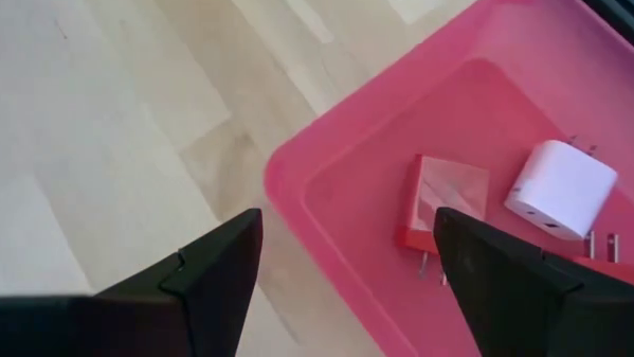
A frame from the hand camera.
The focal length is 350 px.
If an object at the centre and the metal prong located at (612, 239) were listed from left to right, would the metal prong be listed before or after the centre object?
after
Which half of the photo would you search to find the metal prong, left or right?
right
